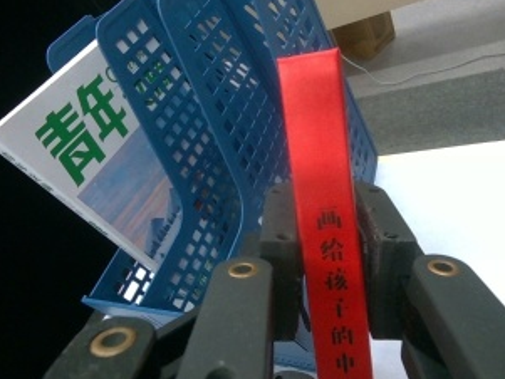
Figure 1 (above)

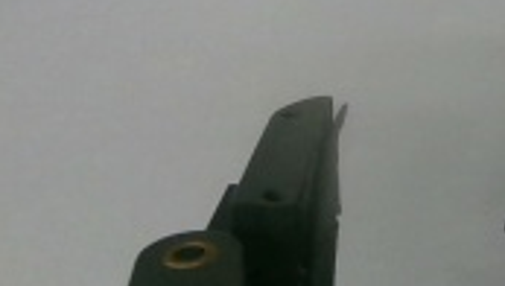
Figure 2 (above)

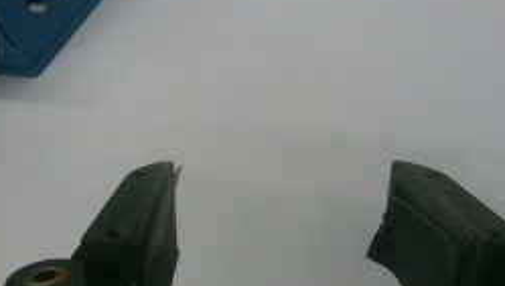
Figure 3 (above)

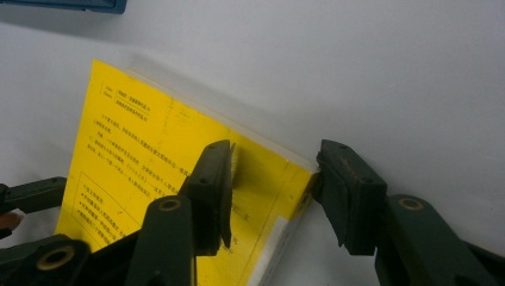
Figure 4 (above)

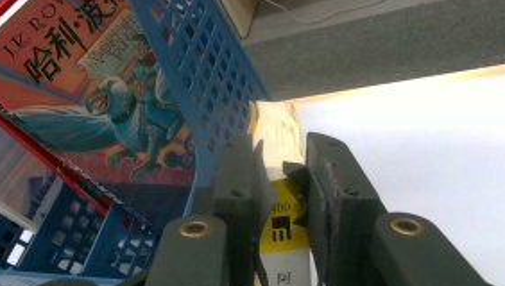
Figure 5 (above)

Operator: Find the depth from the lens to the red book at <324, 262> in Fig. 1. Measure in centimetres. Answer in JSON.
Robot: {"value_cm": 8.0}
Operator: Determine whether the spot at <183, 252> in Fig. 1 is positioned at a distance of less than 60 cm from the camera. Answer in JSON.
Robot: {"value": true}
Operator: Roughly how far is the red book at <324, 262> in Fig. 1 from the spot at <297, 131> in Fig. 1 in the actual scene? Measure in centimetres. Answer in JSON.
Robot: {"value_cm": 2.9}
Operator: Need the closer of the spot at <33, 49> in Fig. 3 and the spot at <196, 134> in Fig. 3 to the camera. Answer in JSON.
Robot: {"value": "spot at <196, 134> in Fig. 3"}
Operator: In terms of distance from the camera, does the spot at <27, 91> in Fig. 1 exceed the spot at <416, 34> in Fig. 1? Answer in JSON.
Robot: {"value": false}
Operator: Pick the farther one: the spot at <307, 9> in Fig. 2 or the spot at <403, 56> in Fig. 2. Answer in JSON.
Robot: {"value": "spot at <307, 9> in Fig. 2"}
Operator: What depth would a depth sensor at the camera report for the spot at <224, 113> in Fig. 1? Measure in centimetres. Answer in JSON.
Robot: {"value_cm": 33.9}
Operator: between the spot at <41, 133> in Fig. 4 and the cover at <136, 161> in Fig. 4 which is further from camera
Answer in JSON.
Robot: {"value": "spot at <41, 133> in Fig. 4"}
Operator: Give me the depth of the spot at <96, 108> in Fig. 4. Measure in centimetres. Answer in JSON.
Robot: {"value_cm": 15.9}
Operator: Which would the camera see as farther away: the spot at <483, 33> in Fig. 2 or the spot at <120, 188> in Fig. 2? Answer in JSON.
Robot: {"value": "spot at <120, 188> in Fig. 2"}
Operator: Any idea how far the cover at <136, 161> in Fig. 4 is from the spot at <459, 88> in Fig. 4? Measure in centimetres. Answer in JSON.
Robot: {"value_cm": 14.9}
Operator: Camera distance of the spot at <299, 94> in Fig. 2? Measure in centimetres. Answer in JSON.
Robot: {"value_cm": 18.4}
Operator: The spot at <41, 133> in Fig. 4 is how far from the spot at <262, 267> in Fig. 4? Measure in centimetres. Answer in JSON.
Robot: {"value_cm": 23.5}
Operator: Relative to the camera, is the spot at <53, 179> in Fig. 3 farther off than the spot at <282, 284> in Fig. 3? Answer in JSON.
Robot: {"value": true}
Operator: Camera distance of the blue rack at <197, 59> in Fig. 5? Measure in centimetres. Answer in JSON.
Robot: {"value_cm": 33.1}
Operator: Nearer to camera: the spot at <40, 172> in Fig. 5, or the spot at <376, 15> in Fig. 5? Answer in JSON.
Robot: {"value": "spot at <40, 172> in Fig. 5"}
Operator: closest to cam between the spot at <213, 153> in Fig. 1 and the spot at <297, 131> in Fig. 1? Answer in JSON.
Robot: {"value": "spot at <297, 131> in Fig. 1"}
